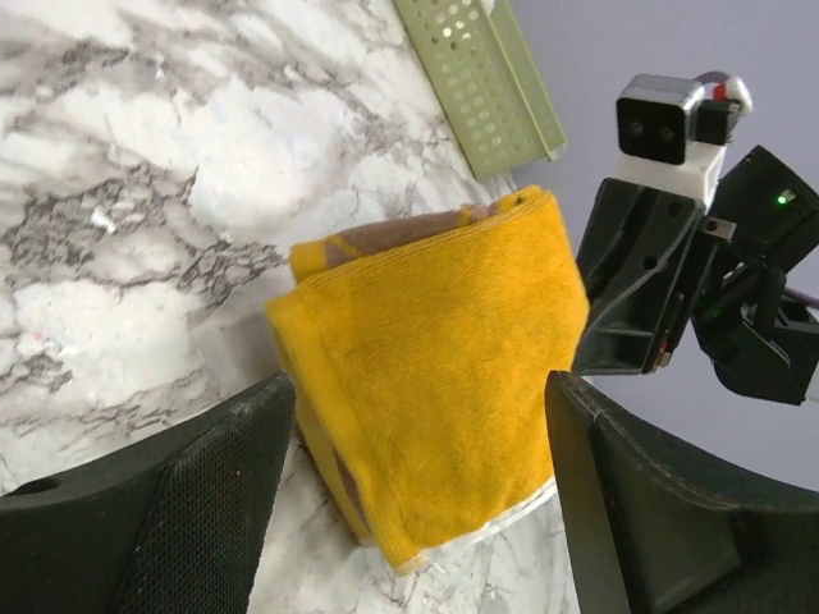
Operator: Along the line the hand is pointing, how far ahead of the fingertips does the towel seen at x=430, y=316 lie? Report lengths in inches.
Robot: The towel seen at x=430, y=316: 2.1 in.
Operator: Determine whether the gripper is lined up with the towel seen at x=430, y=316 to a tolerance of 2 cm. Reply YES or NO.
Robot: NO
